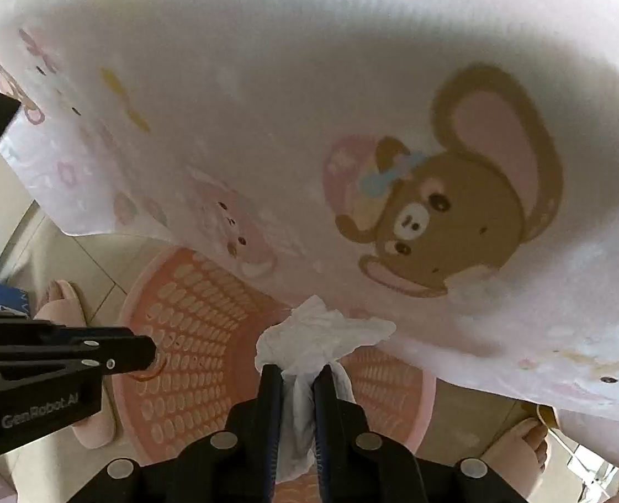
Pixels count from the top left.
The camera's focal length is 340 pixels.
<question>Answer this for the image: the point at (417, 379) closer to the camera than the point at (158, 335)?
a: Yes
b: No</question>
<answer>a</answer>
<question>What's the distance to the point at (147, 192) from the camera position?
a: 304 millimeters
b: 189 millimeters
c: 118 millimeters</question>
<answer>b</answer>
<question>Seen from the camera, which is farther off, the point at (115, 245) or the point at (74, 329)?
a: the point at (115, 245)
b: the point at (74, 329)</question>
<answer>a</answer>
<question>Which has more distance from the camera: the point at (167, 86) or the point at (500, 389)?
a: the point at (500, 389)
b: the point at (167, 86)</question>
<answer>a</answer>
